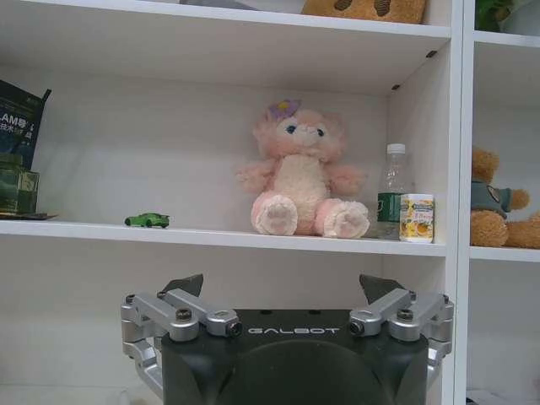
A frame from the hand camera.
In the real scene, the small yellow-labelled jar seen at column 418, row 218 and the white shelf seen at column 254, row 239 are separated by 0.27 meters, point to point.
The distance from the camera to the surface at column 271, row 193 is 0.56 meters.
From the camera's viewpoint, the closer of the white shelf seen at column 254, row 239 and the surface at column 79, row 197 is the white shelf seen at column 254, row 239.
The surface at column 288, row 22 and the surface at column 188, row 86 are 0.30 meters apart.
Looking at the surface at column 274, row 109 and the small yellow-labelled jar seen at column 418, row 218, the camera sits closer to the small yellow-labelled jar seen at column 418, row 218.
Looking through the camera, the surface at column 394, row 74 is about 0.65 meters away.
From where the picture was taken, the surface at column 188, row 86 is about 0.73 meters away.
By my estimate, the surface at column 288, row 22 is 0.51 meters from the camera.
